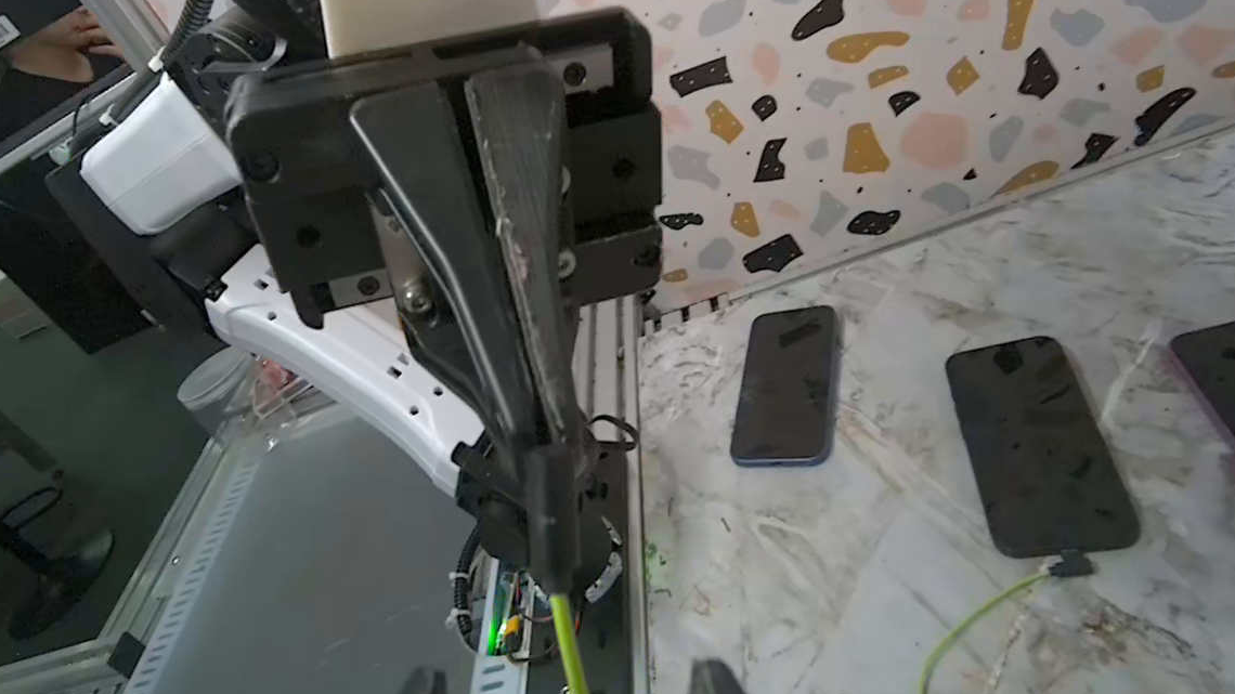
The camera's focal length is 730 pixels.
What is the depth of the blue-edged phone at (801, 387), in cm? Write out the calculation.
True size ≈ 6.9 cm
Opposite edges: (742, 382), (834, 390)
Apparent size = √((834 − 742)² + (390 − 382)²) = 92 px
Distance = focal length × true size / apparent size = 730 × 6.9 / 92 = 54.8 cm
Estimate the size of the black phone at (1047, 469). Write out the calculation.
True size ≈ 14.0 cm
Opposite edges: (1011, 341), (1070, 549)
Apparent size = √((1070 − 1011)² + (549 − 341)²) = 216 px
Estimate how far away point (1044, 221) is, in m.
0.58
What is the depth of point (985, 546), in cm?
42.2
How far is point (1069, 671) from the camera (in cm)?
36.0
